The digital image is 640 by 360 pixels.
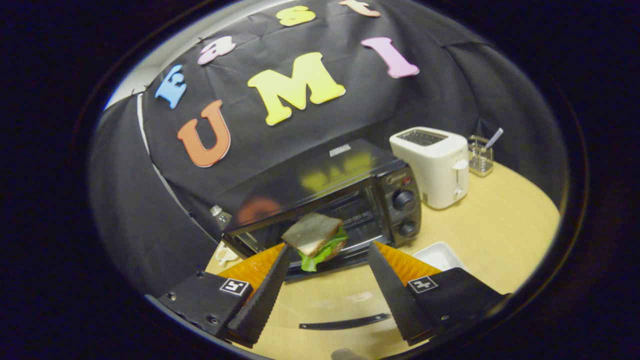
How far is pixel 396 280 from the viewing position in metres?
0.07

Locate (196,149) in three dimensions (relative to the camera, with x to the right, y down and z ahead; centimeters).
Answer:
(-61.2, -18.8, 58.5)

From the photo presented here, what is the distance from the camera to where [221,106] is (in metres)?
0.53

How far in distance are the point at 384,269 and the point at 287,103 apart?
2.145 feet

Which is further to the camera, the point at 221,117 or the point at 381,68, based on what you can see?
the point at 221,117

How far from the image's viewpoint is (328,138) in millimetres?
592

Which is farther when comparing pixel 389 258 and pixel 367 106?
pixel 367 106

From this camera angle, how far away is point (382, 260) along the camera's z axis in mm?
102

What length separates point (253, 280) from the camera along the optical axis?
0.254 ft

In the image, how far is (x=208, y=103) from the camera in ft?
1.69

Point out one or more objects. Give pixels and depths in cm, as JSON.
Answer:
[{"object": "black electric oven", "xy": [324, 200], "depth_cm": 20.4}]

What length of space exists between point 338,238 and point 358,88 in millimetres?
588

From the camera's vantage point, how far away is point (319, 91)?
0.52 metres

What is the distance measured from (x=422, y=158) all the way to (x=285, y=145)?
496mm

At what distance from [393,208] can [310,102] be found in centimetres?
53.4

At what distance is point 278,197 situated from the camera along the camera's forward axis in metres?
0.26

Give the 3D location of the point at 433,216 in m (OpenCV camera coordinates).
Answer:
(0.246, 0.083, 0.283)

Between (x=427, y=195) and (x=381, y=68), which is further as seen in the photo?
(x=381, y=68)
